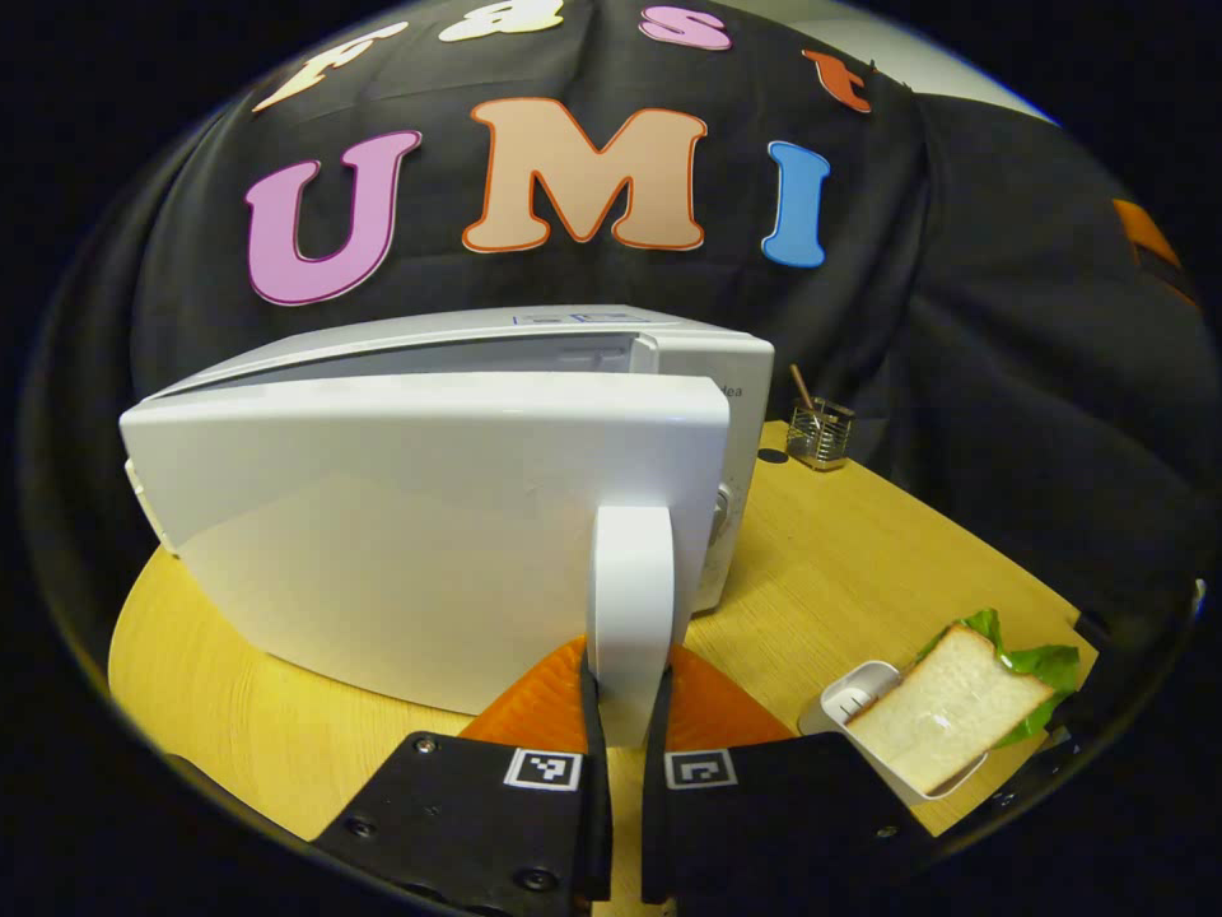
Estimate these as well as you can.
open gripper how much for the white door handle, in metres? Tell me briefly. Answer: Something like 0.023 m.
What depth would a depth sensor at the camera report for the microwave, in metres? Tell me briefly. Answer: 0.128 m from the camera.
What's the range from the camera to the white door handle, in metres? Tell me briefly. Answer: Around 0.103 m.
